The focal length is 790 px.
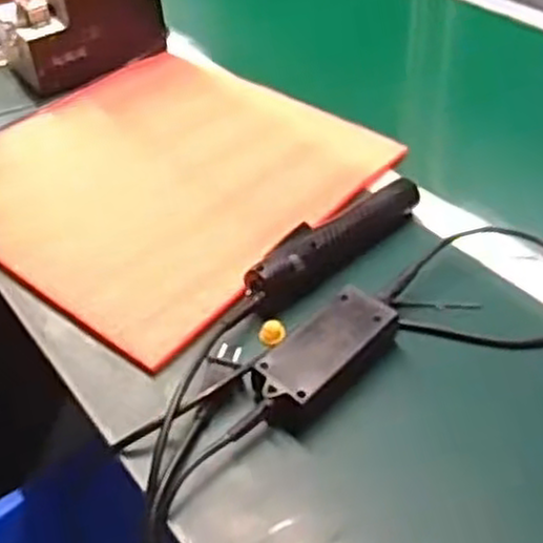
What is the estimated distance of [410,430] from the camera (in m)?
0.589

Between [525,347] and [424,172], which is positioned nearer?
[525,347]

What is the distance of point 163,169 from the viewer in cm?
82.1

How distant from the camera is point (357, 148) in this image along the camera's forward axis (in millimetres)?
812

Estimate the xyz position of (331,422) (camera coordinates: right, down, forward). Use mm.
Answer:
(44, 110, 584)

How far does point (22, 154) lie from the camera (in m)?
0.849

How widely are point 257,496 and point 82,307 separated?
227mm

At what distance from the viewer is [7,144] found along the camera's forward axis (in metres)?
0.869

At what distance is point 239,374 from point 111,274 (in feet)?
0.563

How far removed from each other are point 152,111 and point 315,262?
318 mm

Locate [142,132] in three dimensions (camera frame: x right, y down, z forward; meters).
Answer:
(-0.142, -0.152, 0.855)

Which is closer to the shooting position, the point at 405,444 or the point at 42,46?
the point at 405,444

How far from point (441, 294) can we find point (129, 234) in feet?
0.990

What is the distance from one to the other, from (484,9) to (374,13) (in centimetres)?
26.6

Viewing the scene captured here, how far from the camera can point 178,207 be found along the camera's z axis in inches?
31.00

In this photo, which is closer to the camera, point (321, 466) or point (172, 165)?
point (321, 466)

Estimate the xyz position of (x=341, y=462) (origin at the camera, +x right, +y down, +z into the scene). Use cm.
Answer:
(5.0, 13.5, 56.6)

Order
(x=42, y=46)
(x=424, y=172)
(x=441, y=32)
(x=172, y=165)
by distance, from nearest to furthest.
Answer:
(x=172, y=165), (x=42, y=46), (x=441, y=32), (x=424, y=172)

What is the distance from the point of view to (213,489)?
54.3cm

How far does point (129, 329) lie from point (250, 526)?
0.196 metres

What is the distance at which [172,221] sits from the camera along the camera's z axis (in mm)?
768

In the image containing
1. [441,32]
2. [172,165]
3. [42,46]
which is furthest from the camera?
[441,32]

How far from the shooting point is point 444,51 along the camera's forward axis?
1281mm
